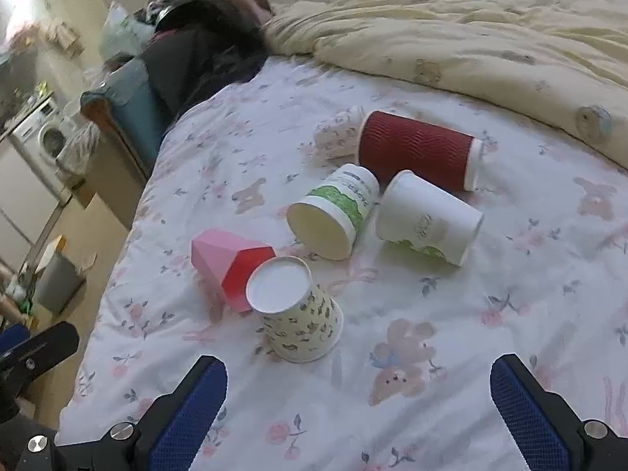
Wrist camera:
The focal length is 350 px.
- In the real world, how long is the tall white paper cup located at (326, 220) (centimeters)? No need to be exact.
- 10 cm
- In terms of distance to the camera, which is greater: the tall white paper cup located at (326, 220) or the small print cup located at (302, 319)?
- The tall white paper cup
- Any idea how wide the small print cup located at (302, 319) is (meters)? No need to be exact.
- 0.05 m
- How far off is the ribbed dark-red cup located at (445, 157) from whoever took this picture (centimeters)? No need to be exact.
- 33 cm
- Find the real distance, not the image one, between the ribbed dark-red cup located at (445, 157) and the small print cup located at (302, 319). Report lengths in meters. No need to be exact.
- 0.21 m
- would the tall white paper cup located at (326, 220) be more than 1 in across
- Yes
